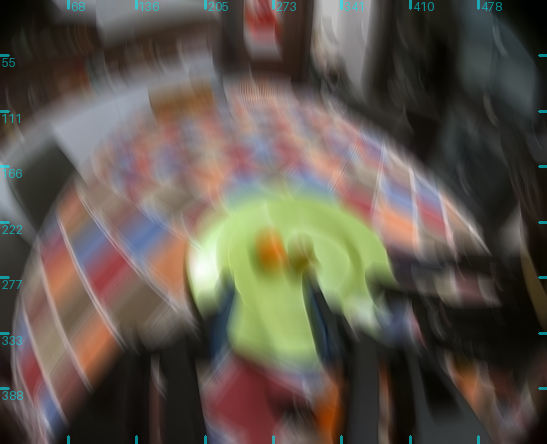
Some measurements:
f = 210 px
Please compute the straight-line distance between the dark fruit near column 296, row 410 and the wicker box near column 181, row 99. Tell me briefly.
35.4 inches

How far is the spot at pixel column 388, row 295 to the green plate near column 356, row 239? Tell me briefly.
4.9 inches or so.

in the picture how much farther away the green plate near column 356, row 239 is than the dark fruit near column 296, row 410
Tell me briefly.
5.2 inches.

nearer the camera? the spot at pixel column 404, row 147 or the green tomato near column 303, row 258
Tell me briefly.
Should be the green tomato near column 303, row 258.

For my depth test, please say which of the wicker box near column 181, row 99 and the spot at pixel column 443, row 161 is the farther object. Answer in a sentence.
The spot at pixel column 443, row 161 is further.

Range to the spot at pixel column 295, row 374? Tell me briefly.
6.0 inches, roughly.

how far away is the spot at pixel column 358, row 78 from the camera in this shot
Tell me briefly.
Approximately 56.0 inches.

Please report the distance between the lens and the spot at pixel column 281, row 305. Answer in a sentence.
It's 7.6 inches away.

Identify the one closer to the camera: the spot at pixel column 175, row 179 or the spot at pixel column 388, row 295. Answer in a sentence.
The spot at pixel column 388, row 295 is closer to the camera.

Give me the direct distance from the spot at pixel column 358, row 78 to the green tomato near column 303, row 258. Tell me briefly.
Roughly 80.2 inches in a straight line.

